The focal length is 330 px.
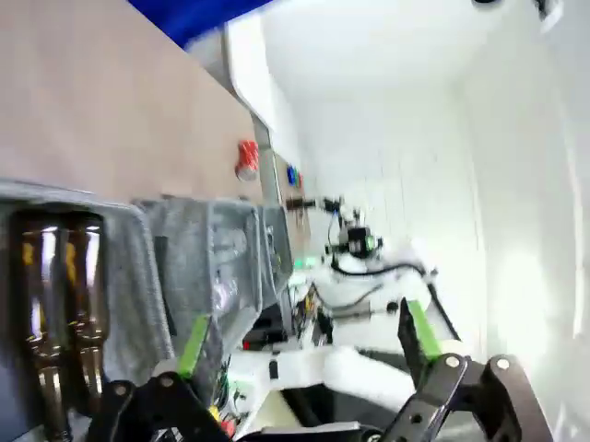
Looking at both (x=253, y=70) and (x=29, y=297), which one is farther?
(x=253, y=70)

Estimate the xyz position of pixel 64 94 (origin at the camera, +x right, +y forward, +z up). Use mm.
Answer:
(-257, 289, 146)

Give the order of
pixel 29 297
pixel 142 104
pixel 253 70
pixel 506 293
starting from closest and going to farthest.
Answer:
pixel 29 297 < pixel 142 104 < pixel 253 70 < pixel 506 293

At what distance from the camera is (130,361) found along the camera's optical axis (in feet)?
1.057

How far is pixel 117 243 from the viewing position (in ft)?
1.053

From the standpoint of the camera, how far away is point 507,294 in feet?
9.675

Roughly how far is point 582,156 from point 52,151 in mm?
2563

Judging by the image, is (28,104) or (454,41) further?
(454,41)

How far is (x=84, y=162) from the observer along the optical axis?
0.324 meters

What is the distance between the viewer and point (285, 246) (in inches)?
40.69

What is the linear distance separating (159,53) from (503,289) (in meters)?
3.662

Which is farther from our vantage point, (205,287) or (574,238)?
(574,238)

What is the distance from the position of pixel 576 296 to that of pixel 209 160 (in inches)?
102.40

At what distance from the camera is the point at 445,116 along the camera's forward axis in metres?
3.549

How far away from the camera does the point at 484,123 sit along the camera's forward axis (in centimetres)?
294.7

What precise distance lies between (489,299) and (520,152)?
71.00 inches

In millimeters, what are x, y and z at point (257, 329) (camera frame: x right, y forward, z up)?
(-249, 2137, -683)

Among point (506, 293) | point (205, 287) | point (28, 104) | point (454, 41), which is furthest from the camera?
point (506, 293)

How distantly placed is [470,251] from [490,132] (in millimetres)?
1475

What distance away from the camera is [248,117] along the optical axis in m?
1.063

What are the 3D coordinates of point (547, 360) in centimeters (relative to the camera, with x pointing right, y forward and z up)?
(220.5, 217.0, -118.0)

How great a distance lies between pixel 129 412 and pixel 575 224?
2616mm

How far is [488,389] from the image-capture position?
8.4 centimetres
